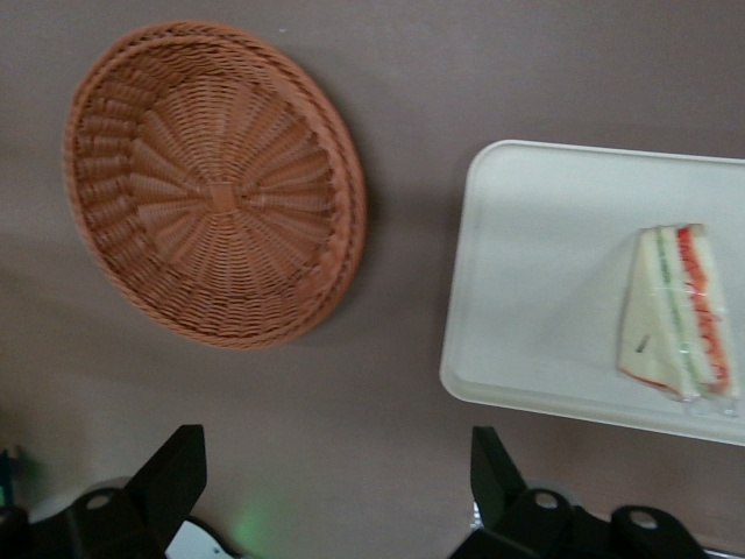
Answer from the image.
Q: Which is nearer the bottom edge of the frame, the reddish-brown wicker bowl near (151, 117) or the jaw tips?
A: the jaw tips
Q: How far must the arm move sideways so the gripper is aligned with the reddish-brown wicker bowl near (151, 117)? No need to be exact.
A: left 8 inches
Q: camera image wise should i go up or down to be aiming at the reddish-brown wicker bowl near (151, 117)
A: up
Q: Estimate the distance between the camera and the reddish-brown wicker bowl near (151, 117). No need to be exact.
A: 17 inches
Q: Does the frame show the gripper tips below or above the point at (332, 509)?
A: above
